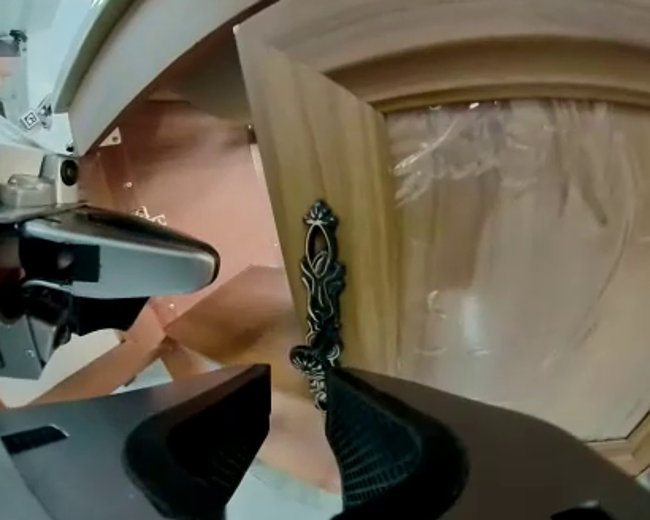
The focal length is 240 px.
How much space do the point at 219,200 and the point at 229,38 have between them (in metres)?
0.355

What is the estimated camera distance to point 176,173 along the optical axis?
1.055 feet

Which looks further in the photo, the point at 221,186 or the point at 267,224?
the point at 267,224

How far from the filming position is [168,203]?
1.028ft

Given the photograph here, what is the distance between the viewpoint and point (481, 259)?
3.27 inches

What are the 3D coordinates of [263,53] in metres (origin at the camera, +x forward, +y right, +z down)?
(0.067, -0.020, -0.075)

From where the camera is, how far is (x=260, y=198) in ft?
1.677

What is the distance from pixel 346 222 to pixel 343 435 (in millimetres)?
86

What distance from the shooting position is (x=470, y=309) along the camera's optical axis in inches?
3.67

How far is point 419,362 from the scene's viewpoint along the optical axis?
11.6 cm

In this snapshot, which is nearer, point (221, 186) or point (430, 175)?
point (430, 175)

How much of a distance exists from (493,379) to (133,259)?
7.40 inches

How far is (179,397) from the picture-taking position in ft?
0.199

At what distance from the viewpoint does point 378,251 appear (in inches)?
3.72

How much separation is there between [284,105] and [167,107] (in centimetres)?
37.2

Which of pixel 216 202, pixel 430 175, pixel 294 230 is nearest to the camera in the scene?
pixel 430 175

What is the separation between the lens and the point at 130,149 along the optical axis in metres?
0.248

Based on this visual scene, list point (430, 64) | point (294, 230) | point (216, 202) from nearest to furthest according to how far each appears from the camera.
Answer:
1. point (430, 64)
2. point (294, 230)
3. point (216, 202)

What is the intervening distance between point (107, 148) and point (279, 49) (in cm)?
31.3

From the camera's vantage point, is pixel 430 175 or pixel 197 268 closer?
pixel 430 175

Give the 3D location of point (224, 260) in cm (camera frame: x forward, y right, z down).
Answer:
(42.1, -18.8, 0.2)

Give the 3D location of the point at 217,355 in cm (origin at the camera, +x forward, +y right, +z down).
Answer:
(26.6, -12.9, 12.0)

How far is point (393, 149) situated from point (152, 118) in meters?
0.385
